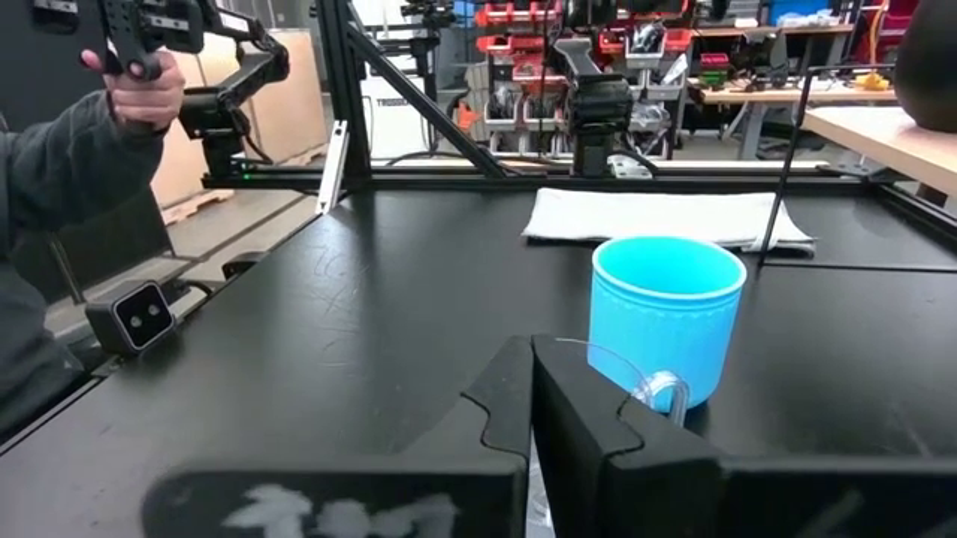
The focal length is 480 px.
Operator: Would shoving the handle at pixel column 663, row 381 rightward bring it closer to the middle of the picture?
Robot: no
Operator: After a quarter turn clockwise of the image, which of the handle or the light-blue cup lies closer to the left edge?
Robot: the handle
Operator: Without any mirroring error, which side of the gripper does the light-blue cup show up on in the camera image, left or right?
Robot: right
